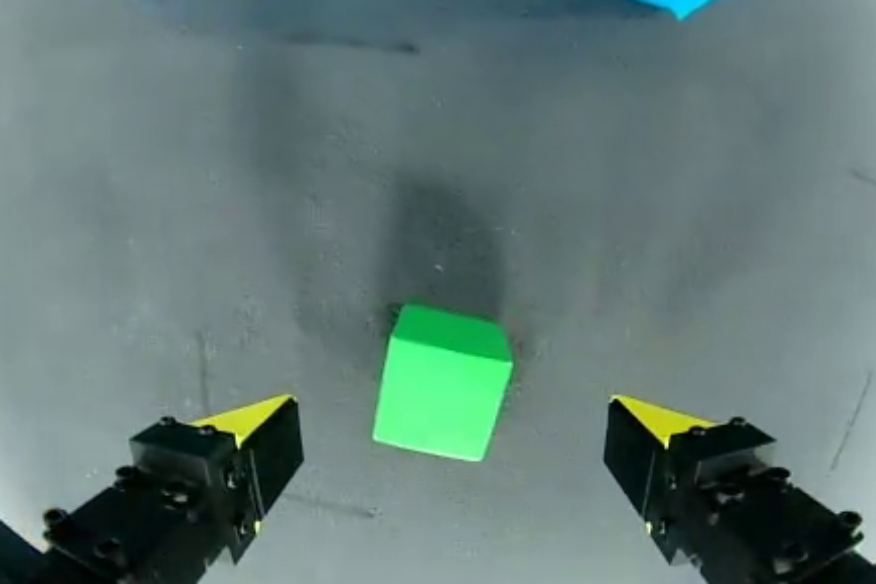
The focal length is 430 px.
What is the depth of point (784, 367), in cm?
12.6
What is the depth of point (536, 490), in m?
0.131
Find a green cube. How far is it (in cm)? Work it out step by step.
Location: (442, 381)
Opposite edges: (383, 370), (504, 398)
Apparent span = √((504 − 383)² + (398 − 370)²) = 124 px
Real span ≈ 2.8 cm
Distance from the camera = focal length × real span / apparent span = 430 × 2.8 / 124 = 9.7 cm
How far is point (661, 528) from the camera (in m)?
0.071
